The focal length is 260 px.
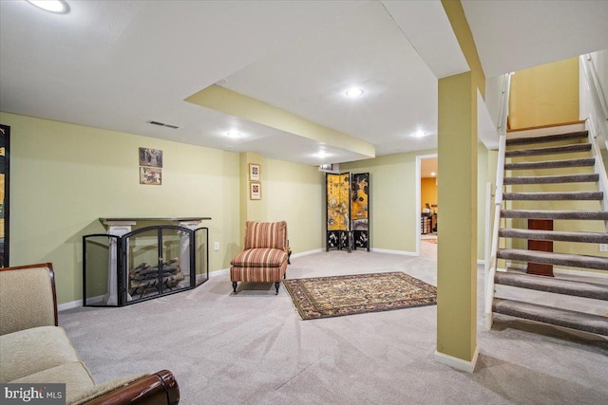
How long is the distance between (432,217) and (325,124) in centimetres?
879

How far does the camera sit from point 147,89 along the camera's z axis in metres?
2.33

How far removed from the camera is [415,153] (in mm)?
5902

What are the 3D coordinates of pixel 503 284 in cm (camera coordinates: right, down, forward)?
(196, 80, 257)

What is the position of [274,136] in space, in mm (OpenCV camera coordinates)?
(-427, -950, 3750)

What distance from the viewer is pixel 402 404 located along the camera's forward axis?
60.3 inches

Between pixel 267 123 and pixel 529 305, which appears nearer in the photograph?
pixel 529 305

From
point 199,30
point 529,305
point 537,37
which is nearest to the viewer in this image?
point 199,30

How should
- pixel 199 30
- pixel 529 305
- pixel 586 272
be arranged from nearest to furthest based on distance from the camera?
pixel 199 30 < pixel 529 305 < pixel 586 272

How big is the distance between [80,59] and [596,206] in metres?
6.24

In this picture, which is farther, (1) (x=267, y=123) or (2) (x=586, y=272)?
(2) (x=586, y=272)

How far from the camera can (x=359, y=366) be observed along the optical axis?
6.26ft

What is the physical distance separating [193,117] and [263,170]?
2.52m

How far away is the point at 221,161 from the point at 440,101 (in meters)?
3.71

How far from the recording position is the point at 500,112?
12.0 feet

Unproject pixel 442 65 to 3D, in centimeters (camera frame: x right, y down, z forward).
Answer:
(96, -95, 182)

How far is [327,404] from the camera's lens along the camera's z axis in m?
1.54

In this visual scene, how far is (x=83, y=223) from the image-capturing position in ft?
10.6

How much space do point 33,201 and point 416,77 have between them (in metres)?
4.26

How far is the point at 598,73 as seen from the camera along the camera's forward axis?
2977 mm

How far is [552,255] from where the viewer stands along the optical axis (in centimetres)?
254

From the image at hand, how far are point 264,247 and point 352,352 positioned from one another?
2.31 metres

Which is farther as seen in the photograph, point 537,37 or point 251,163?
point 251,163
